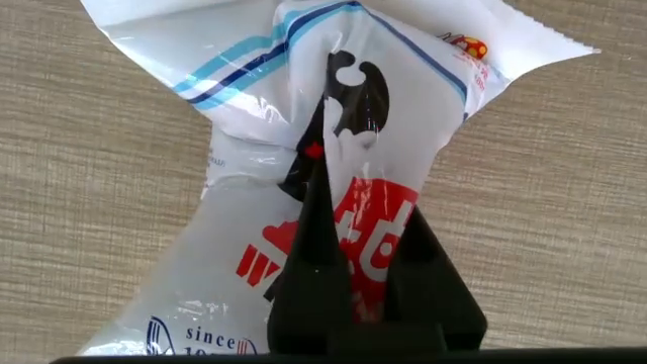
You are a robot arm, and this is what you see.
the surface at (66, 15) depth value (cm): 14.8
lens-to-surface at (63, 97) distance (cm): 15.2
depth of the surface at (597, 259) (cm): 16.3
the surface at (527, 169) distance from the surface at (66, 15) (cm): 22.5
